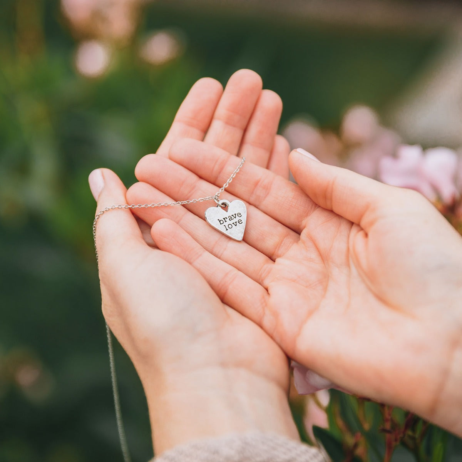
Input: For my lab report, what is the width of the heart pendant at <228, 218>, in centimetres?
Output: Roughly 1.7 cm.
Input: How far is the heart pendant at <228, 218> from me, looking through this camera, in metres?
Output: Roughly 0.336 m.
